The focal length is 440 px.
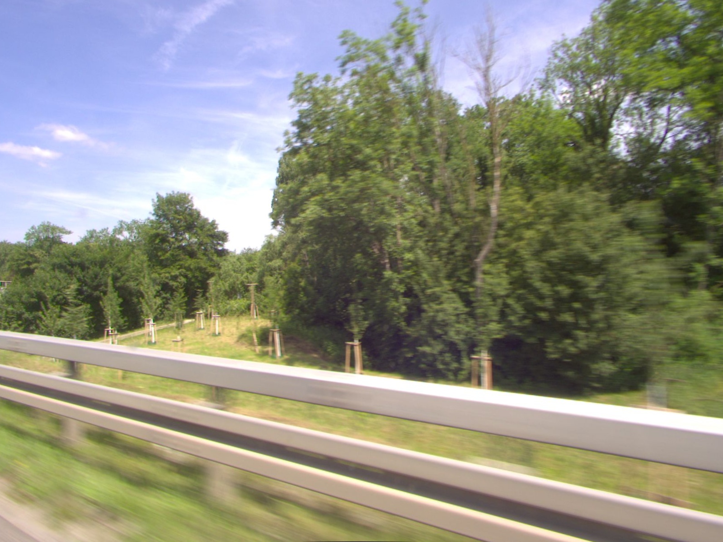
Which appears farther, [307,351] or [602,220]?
[307,351]

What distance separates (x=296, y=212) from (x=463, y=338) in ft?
45.2

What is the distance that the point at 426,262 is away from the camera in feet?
70.4

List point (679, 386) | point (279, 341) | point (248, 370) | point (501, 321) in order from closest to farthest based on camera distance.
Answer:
point (679, 386) < point (501, 321) < point (248, 370) < point (279, 341)

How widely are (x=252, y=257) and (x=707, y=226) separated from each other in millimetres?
58108

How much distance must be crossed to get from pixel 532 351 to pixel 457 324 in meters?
3.57

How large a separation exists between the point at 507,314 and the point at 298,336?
1728cm

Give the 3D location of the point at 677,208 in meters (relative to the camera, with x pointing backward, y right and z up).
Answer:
(-26.56, 18.67, 3.54)

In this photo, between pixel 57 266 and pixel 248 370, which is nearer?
pixel 248 370

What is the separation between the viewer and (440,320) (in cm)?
2230

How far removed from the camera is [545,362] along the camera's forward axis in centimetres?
1951

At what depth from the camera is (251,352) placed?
2986 centimetres

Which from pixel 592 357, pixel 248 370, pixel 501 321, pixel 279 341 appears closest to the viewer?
pixel 592 357

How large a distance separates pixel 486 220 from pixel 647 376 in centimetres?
935

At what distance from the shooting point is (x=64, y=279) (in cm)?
4372

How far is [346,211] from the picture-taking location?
72.1 feet

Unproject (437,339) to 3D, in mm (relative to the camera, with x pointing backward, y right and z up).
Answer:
(-23010, 3952, -3421)

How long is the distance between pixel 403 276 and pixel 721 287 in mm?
16069

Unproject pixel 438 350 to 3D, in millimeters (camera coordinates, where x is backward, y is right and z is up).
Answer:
(-20943, 3611, -3623)

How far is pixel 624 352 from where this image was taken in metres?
18.2

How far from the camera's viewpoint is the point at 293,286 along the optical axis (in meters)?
37.4

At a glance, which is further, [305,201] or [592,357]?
[305,201]

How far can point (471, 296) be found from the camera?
2147cm
